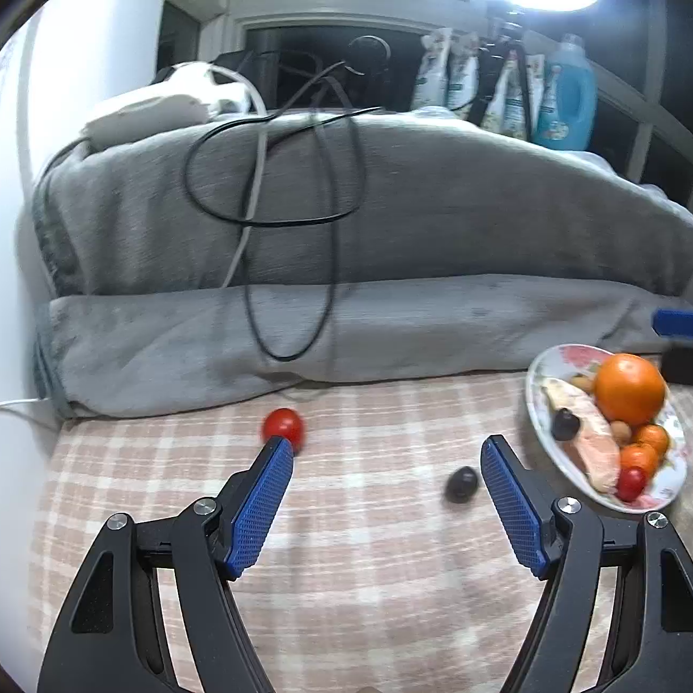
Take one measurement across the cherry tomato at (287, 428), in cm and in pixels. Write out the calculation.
True size ≈ 2.9 cm
Edge pixels: (264, 420), (304, 435)
Apparent size = √((304 − 264)² + (435 − 420)²) = 43 px
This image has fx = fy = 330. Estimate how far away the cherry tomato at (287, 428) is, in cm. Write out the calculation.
Depth = focal length × true size / apparent size = 330 × 2.9 / 43 = 22.3 cm
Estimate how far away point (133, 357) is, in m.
0.209
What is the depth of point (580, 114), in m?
0.433
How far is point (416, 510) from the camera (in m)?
0.196
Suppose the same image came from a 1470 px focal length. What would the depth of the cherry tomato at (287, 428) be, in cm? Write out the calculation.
Depth = focal length × true size / apparent size = 1470 × 2.9 / 43 = 99.1 cm
